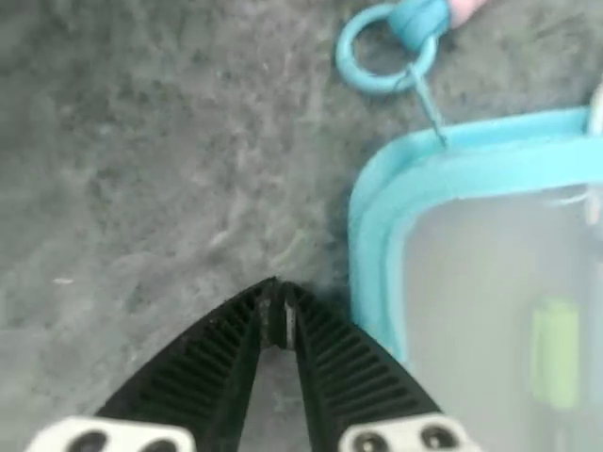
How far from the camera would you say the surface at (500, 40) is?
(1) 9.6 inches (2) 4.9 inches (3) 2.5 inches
2

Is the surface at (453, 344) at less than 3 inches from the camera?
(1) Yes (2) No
2

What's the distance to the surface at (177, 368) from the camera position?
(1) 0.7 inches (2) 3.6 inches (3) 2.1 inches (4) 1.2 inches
2

